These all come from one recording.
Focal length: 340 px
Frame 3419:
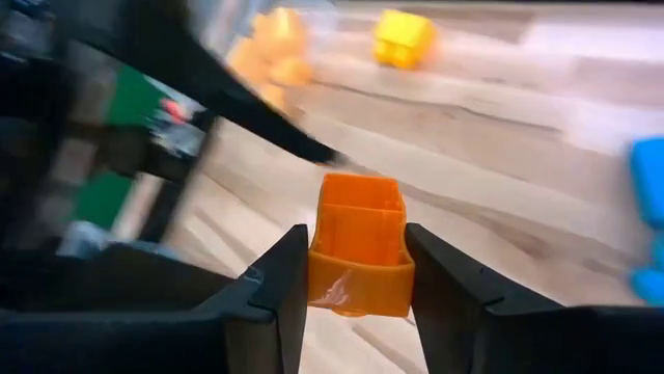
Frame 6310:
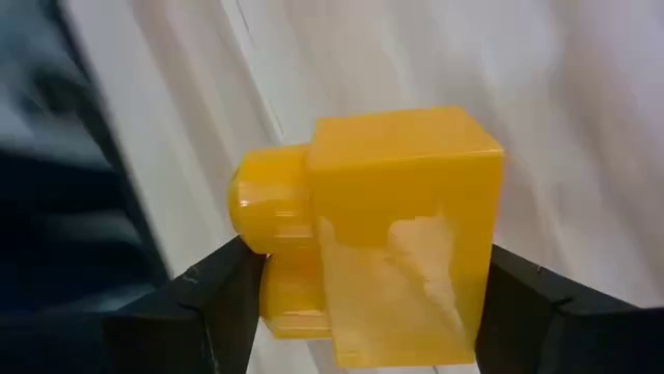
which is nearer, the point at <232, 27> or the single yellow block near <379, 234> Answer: the single yellow block near <379, 234>
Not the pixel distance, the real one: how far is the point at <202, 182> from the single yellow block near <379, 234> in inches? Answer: about 8.1 inches
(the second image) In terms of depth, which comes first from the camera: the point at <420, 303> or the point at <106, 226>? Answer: the point at <420, 303>
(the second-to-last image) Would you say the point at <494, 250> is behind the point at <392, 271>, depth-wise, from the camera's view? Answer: yes
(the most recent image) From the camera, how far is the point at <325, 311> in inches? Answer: about 3.4 inches
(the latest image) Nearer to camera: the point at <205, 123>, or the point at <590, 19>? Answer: the point at <590, 19>
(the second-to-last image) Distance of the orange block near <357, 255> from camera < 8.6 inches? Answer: yes
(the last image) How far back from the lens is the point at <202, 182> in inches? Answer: about 9.9 inches
